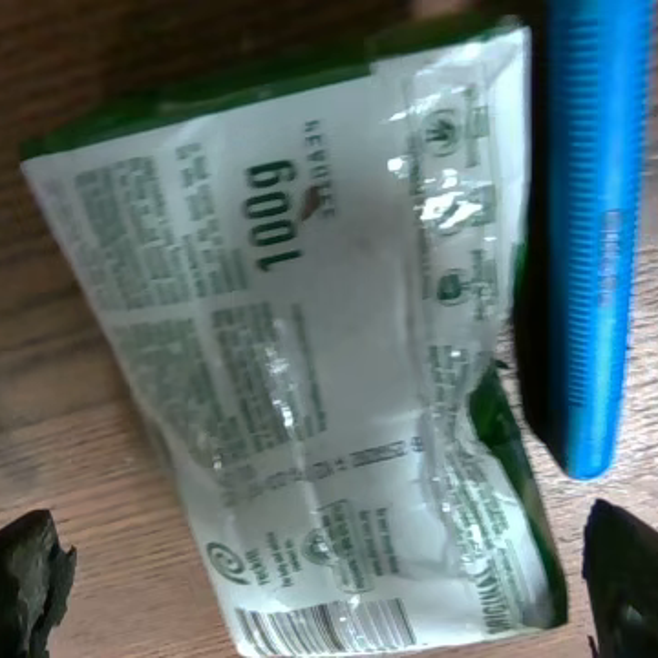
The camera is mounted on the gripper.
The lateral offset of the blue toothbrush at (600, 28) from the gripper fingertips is 3.5 cm right.
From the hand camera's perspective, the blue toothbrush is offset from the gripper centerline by 7.4 cm up.
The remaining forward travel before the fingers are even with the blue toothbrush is 0.5 cm.
